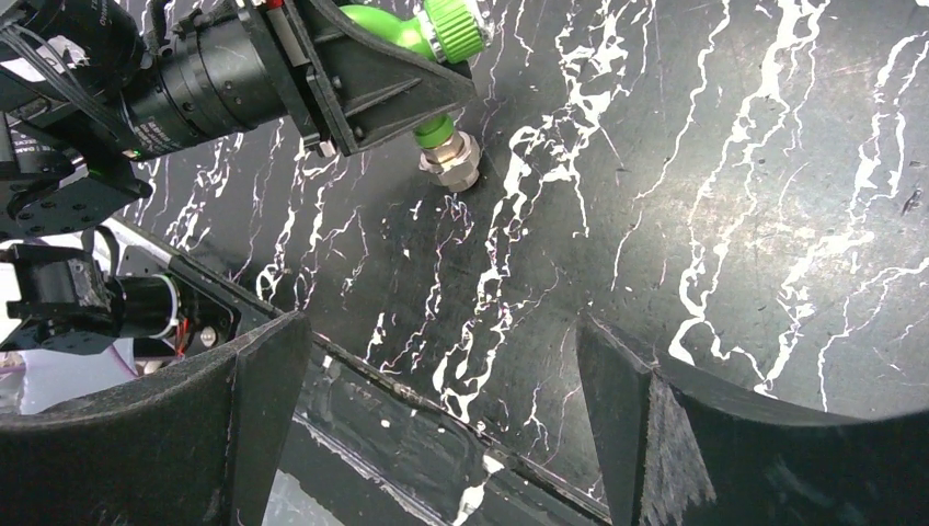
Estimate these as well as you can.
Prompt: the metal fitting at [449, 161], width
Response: 39 mm

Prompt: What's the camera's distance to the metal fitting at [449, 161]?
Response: 322 mm

